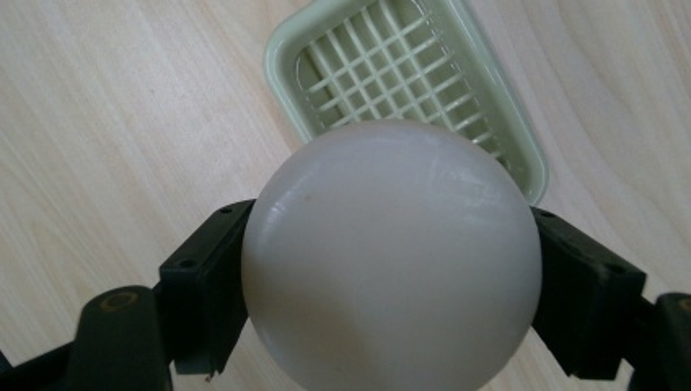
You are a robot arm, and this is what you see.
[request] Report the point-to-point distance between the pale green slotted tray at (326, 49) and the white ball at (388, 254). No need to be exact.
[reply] about 5 inches
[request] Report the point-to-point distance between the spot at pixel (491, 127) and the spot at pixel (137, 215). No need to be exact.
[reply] about 8 inches
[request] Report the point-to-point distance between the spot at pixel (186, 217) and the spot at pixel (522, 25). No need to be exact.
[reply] about 8 inches
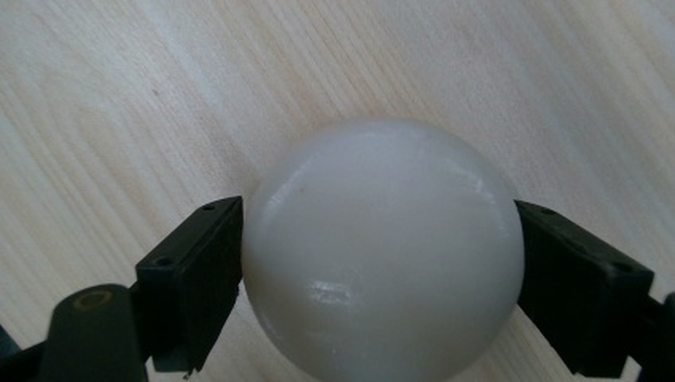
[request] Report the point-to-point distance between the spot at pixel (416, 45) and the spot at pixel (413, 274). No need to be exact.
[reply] about 3 inches
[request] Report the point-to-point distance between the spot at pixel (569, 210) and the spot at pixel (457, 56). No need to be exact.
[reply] about 2 inches
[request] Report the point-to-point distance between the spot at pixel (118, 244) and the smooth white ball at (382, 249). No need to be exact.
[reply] about 4 inches
